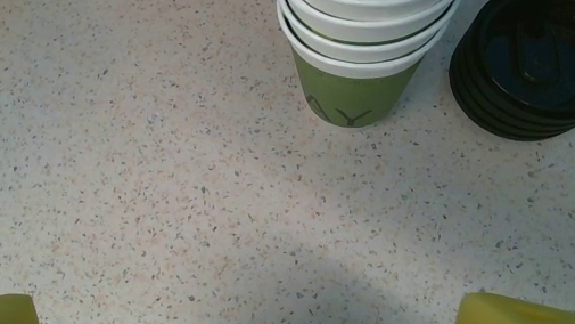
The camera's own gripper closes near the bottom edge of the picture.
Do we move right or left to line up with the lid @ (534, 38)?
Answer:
right
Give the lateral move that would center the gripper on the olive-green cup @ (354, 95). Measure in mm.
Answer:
right: 63 mm
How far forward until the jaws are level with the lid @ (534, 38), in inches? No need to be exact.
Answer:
8 in
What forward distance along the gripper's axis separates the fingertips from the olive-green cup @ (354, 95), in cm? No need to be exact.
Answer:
17 cm
